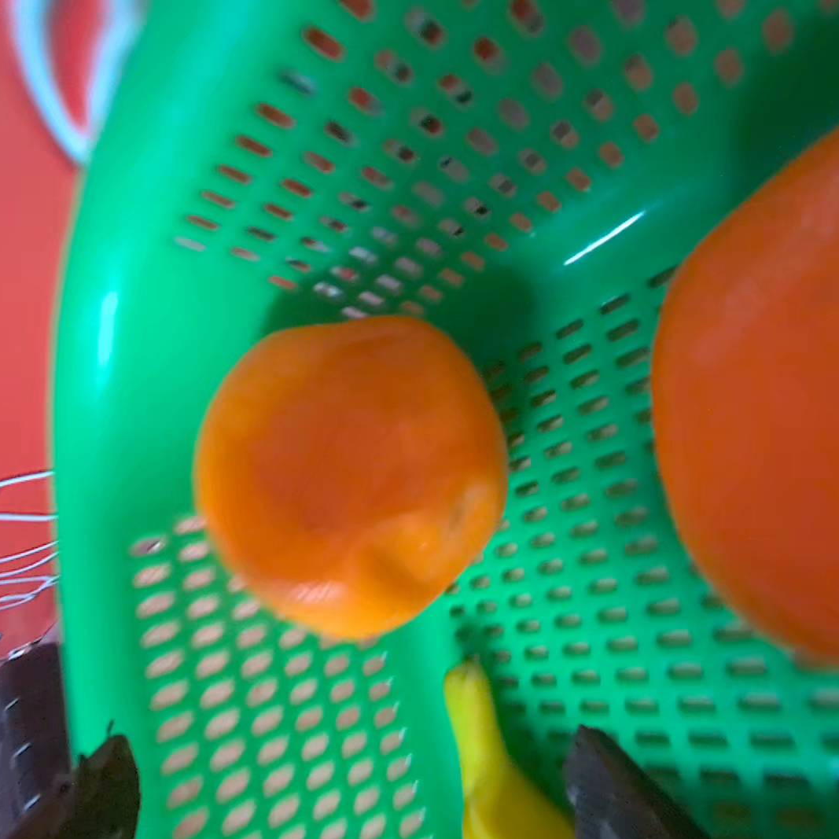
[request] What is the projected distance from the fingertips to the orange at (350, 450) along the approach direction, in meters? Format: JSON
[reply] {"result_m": 0.037}
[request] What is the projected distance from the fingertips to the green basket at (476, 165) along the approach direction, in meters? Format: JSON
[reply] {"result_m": 0.062}
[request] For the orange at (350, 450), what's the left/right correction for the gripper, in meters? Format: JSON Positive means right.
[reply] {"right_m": -0.003}
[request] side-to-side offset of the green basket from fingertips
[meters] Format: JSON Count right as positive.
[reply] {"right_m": 0.023}
